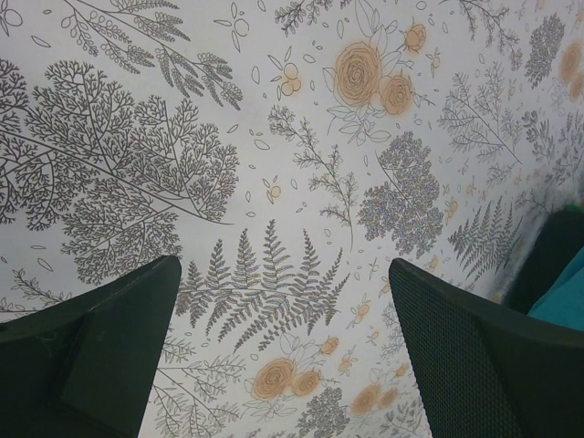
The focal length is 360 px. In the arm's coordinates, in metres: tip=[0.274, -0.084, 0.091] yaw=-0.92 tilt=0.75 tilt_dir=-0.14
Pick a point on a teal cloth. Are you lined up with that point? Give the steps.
Teal cloth: pixel (560, 307)
Where the gripper would land if lowered vertically: (210, 212)
Error right in the image ≈ 0.378 m
Error up in the image ≈ -0.169 m
Image right, in the arm's axes = (cos(yaw), sin(yaw)) = (cos(-0.92), sin(-0.92)) = (0.606, -0.796)
Image up, in the arm's axes = (-sin(yaw), cos(yaw)) = (0.796, 0.606)
Move = error right × image right + error up × image up = 0.378 × (0.606, -0.796) + (-0.169) × (0.796, 0.606) = (0.095, -0.403) m
Target = tip + move = (0.274, -0.084) + (0.095, -0.403) = (0.369, -0.487) m
Distance to move = √(0.095² + (-0.403)²) = 0.414 m
Lined up (within 0.02 m)? 0.414 ≥ 0.02, so no
